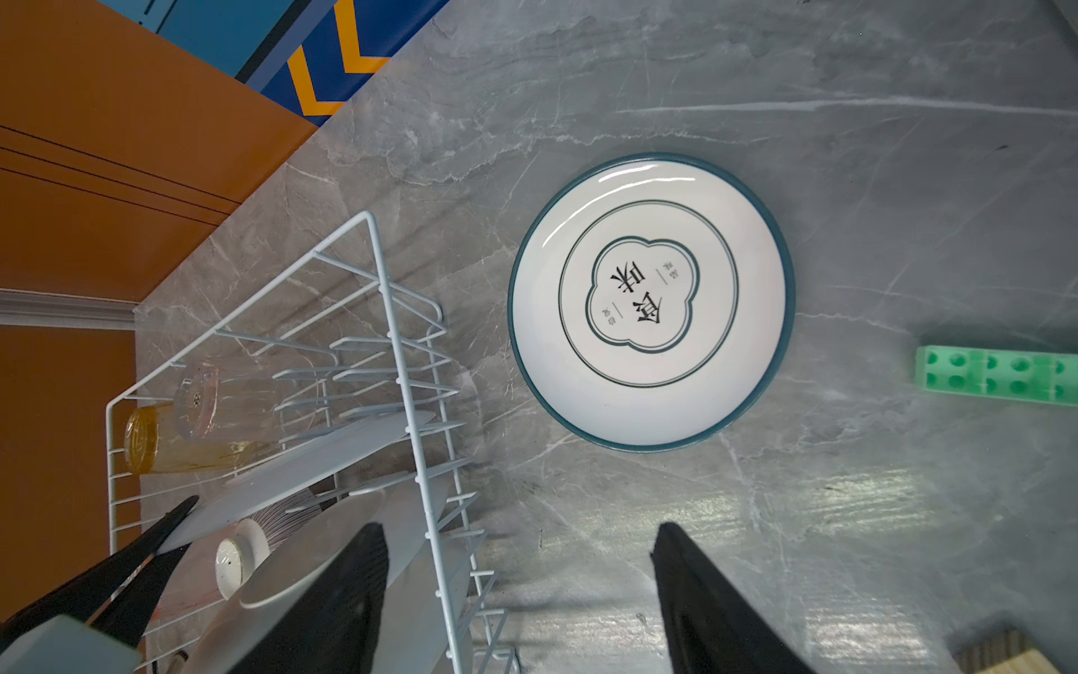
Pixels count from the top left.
Set the gripper width for the white plate at (653,282): how wide is it?
=> 17.8 cm
Please tell me the depth of the white plate at (653,282) as seen from the camera.
=> 25.2 cm
